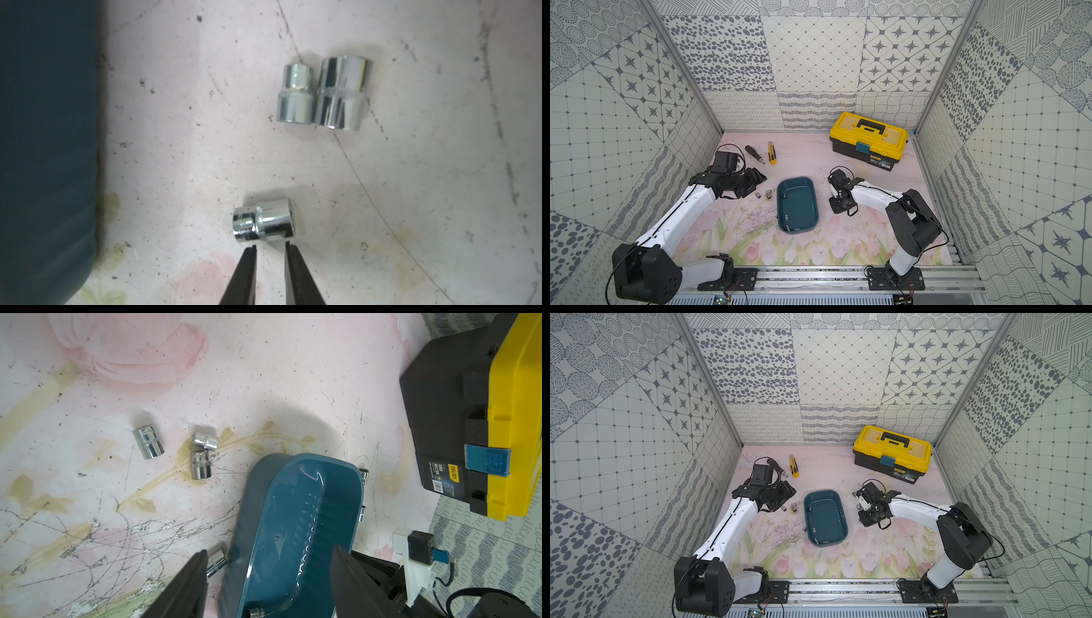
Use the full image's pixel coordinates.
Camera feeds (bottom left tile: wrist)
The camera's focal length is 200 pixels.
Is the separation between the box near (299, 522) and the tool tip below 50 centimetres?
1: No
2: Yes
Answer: 2
